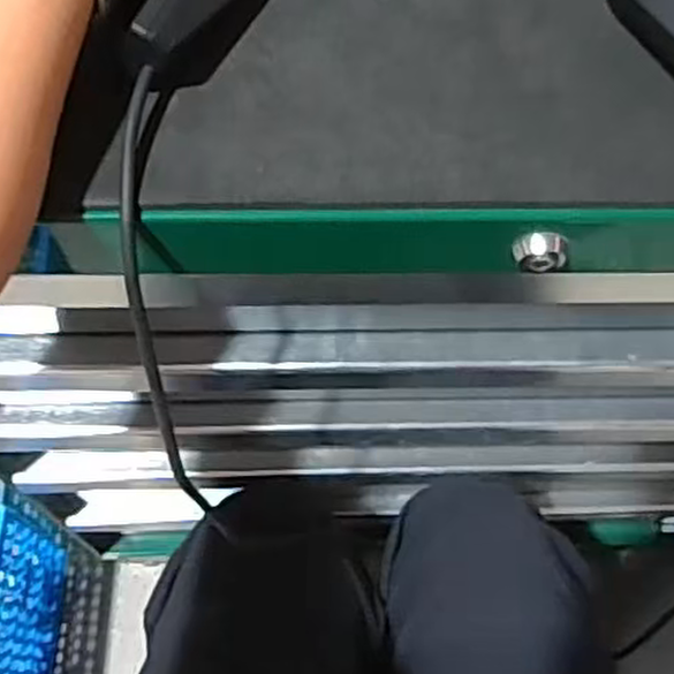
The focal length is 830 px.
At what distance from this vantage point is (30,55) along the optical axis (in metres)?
0.25

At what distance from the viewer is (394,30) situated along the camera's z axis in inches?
12.60

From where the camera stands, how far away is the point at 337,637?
1.958ft

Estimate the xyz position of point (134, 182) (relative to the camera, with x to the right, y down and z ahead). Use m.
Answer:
(-0.071, -0.055, 0.286)

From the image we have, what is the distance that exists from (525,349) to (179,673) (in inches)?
12.10

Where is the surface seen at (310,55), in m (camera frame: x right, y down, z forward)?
(-0.011, -0.111, 0.314)

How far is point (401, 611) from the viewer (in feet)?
2.05

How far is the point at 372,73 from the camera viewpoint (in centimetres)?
31.1

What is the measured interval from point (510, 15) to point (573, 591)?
41.6 centimetres

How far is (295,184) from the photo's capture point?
293mm

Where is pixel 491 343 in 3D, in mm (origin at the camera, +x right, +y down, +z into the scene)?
(80, 1, 438)

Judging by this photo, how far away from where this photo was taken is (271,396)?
1.730 feet

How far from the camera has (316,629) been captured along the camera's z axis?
0.59 metres

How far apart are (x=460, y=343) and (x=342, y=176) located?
0.17m

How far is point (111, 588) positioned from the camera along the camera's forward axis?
1.08 meters
